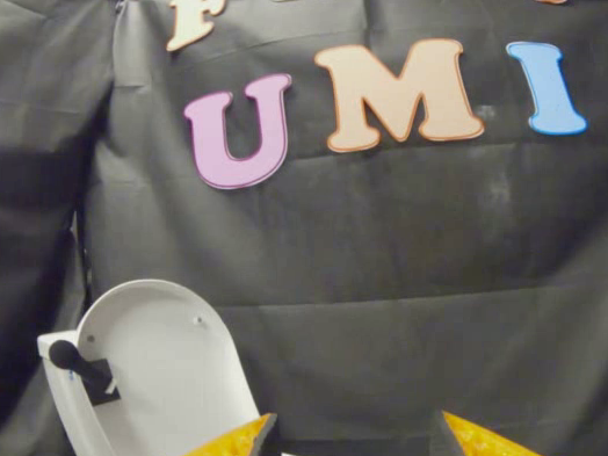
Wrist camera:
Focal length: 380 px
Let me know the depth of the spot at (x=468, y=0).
Its depth is about 75.8 centimeters.
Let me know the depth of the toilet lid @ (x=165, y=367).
Its depth is about 59.0 centimeters.
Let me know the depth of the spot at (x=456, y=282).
Its depth is about 74.6 centimeters.
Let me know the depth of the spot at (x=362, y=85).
Its depth is about 79.6 centimeters.
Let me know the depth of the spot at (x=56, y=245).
Its depth is about 85.0 centimeters.
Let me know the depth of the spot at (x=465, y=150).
Its depth is about 74.4 centimeters.
